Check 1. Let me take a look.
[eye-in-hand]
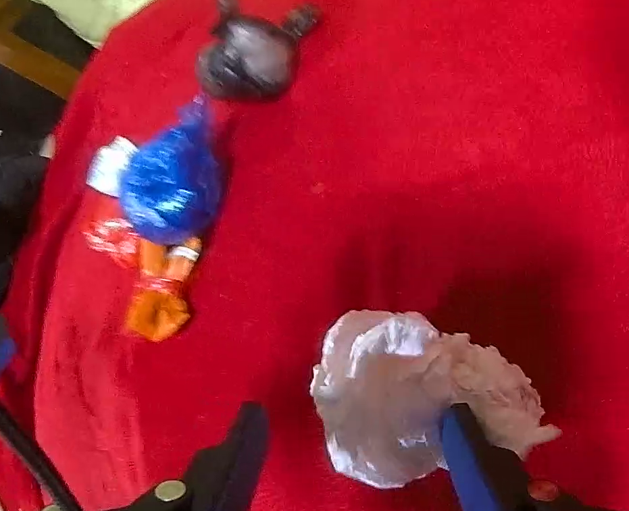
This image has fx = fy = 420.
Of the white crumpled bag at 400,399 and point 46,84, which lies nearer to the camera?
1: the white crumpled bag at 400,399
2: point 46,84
1

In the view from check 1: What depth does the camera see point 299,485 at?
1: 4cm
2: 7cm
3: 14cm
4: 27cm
3

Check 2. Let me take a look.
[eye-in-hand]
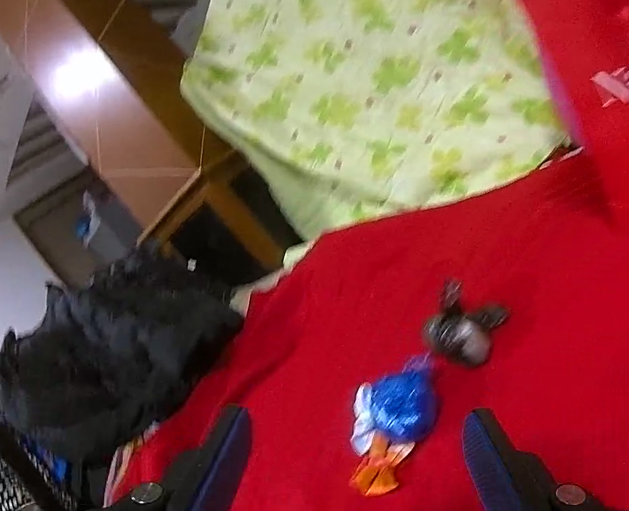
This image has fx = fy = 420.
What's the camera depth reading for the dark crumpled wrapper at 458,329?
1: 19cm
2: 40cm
2

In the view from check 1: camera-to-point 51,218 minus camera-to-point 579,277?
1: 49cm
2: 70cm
1

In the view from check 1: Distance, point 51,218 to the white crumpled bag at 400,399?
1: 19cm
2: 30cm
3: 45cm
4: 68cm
4

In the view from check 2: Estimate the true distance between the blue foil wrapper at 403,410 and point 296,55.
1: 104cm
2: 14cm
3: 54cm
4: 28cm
1

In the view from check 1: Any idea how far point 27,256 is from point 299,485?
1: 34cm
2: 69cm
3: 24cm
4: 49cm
2

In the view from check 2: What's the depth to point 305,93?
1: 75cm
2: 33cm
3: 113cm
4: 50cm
3

